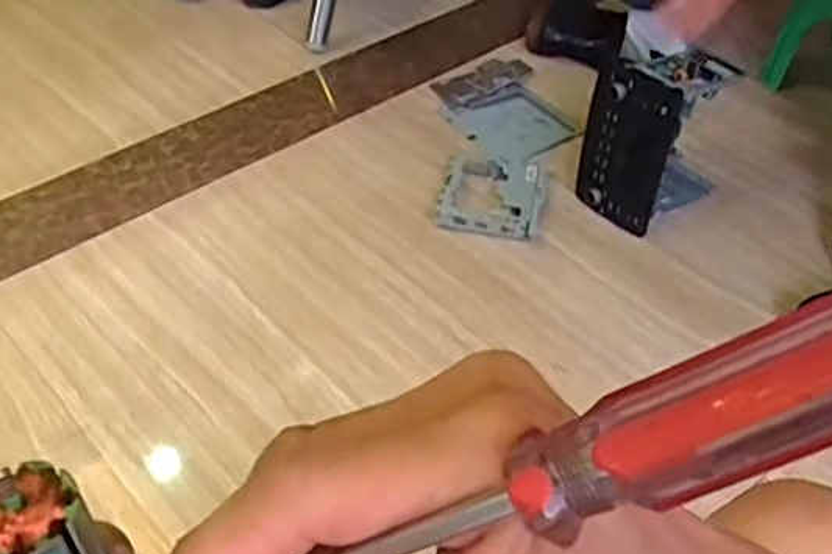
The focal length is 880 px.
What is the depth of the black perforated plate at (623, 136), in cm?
111.8
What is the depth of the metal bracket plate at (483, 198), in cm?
119.9
